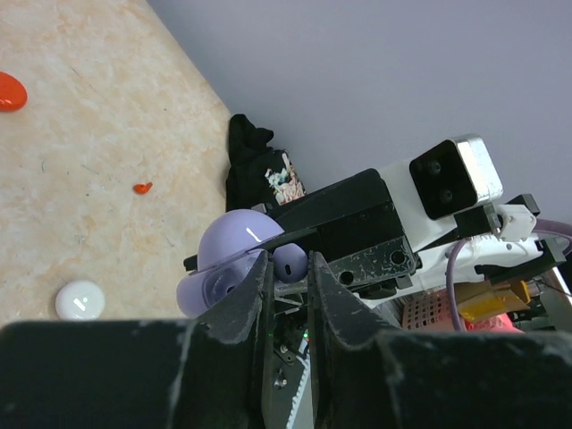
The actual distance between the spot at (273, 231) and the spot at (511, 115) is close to 68cm.
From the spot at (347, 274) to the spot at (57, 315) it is 34cm.
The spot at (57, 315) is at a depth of 37cm.
